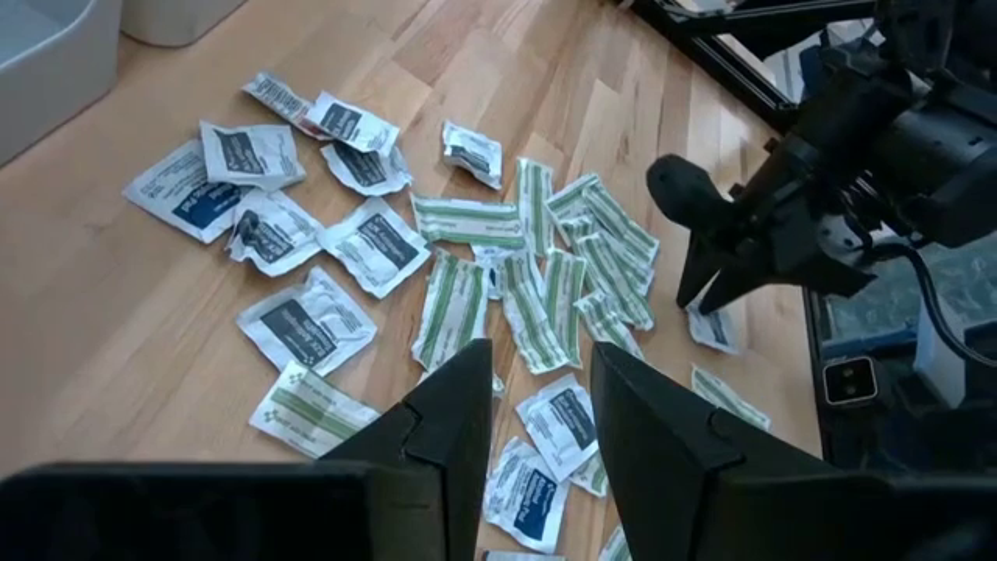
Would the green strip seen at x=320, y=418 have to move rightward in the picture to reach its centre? yes
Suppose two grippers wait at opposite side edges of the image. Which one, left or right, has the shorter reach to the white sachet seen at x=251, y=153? left
